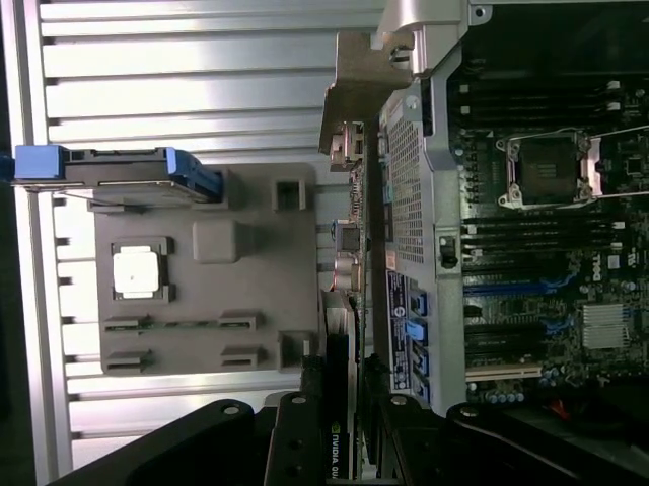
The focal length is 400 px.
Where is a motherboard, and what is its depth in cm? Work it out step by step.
Location: (551, 156)
Endpoints: (548, 82), (548, 389)
Apparent size = 389 - 82 = 307 px
Physical size ~ 30.6 cm
Distance from the camera = focal length * physical size / apparent size = 400 * 30.6 / 307 = 39.9 cm
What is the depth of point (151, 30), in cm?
39.8
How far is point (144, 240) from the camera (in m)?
0.385
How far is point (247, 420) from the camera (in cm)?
9.9
